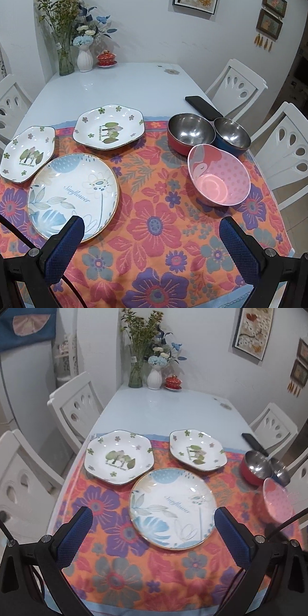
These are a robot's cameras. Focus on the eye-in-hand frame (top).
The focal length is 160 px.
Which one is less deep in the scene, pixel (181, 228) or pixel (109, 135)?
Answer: pixel (181, 228)
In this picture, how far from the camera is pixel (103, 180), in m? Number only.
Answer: 0.319
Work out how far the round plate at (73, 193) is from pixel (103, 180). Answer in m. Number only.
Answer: 0.072
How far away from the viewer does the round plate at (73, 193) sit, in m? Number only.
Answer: 0.295
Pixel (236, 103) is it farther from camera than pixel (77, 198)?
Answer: yes
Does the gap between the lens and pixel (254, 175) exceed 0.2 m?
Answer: yes
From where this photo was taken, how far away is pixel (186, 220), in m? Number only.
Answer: 0.291
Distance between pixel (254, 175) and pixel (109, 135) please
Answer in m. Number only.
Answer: 0.413
